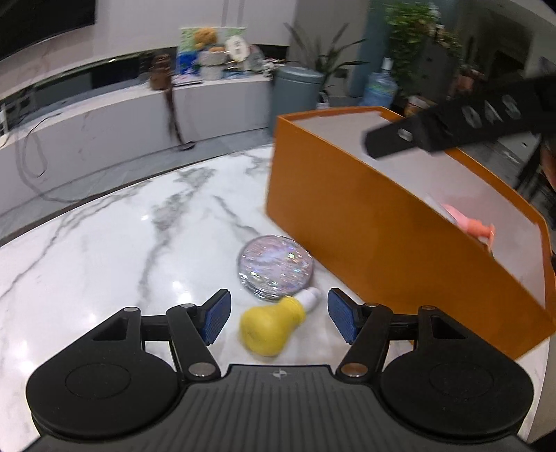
Q1. How much distance separates the camera from the orange box near (382, 236)? Use a full sentence.
A1. The image puts the orange box near (382, 236) at a depth of 188 mm.

Q2. Distance between the yellow bulb-shaped toy near (271, 325) and the glittery round compact near (276, 266) please
Use a full sentence.
A2. A straight line from the yellow bulb-shaped toy near (271, 325) to the glittery round compact near (276, 266) would be 74 mm long.

Q3. From this vantage point, how far off is the yellow bulb-shaped toy near (271, 325)? Use a full sentence.
A3. In camera coordinates, the yellow bulb-shaped toy near (271, 325) has a depth of 168 mm.

Q4. The spot at (168, 276) is how far from the camera? Use a full sentence.
A4. The spot at (168, 276) lies at roughly 224 mm from the camera.

Q5. distance the marble table near (104, 250) and the orange box near (382, 236)
Use a full sentence.
A5. As the crow flies, the marble table near (104, 250) to the orange box near (382, 236) is 267 mm.

Q6. Need to know the nearer one: the spot at (219, 404) or the marble table near (104, 250). Use a full sentence.
A6. Looking at the spot at (219, 404) and the marble table near (104, 250), what sits nearer the lens is the spot at (219, 404).

Q7. Which is the far one, the glittery round compact near (276, 266) or the spot at (231, 168)? Use a full sentence.
A7. As for the glittery round compact near (276, 266) and the spot at (231, 168), the farther away is the spot at (231, 168).

